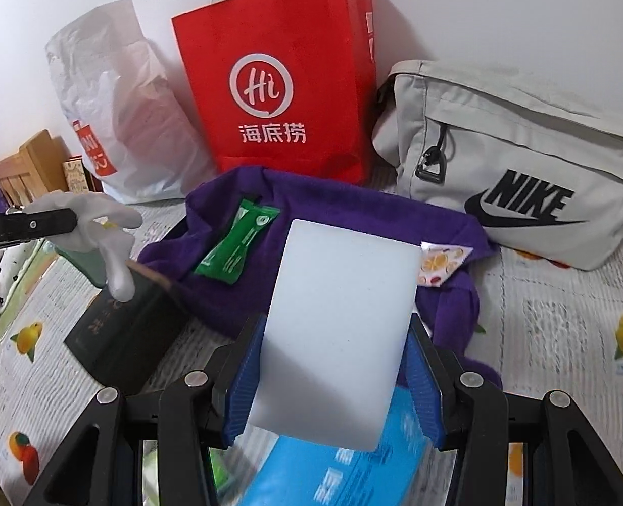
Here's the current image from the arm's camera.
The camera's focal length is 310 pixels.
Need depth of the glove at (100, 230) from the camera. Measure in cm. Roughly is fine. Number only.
19
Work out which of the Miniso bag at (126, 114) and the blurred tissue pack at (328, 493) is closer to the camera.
blurred tissue pack
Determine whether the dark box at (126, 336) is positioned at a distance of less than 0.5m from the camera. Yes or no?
yes
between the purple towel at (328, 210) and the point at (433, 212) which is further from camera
purple towel at (328, 210)
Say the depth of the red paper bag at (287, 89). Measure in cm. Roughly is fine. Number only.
32
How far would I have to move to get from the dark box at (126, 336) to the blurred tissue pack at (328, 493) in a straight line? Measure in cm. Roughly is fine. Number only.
20
